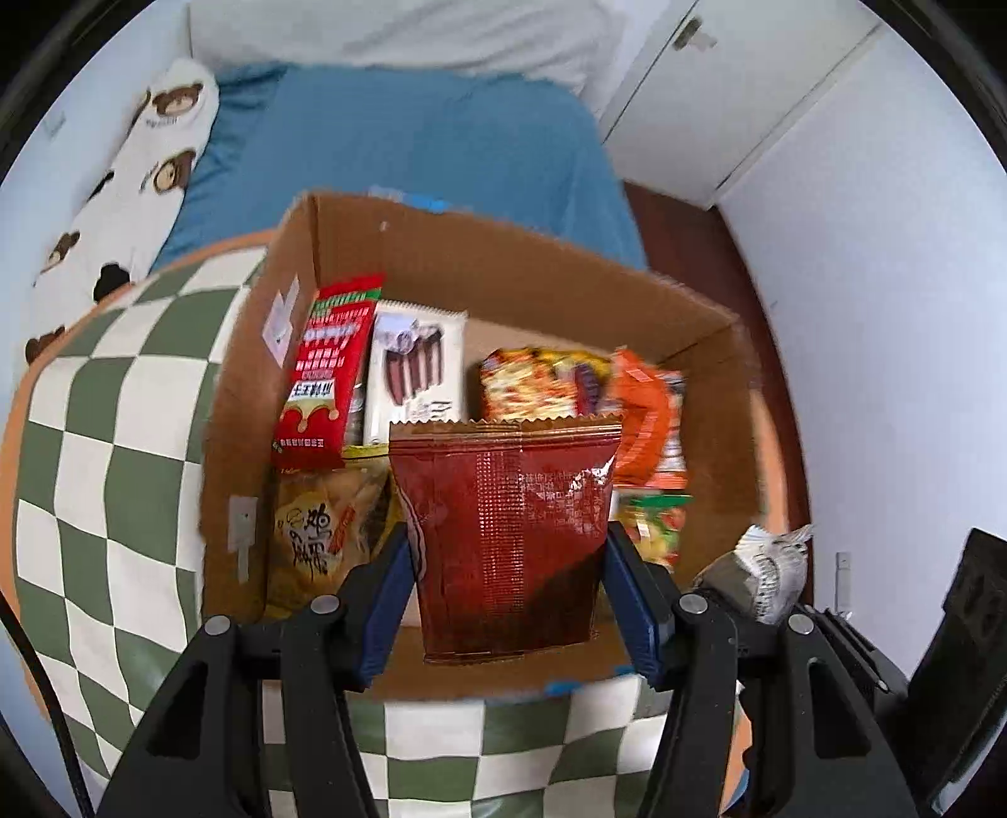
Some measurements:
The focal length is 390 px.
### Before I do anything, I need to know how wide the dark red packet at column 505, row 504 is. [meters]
0.055

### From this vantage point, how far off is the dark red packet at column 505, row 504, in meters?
0.103

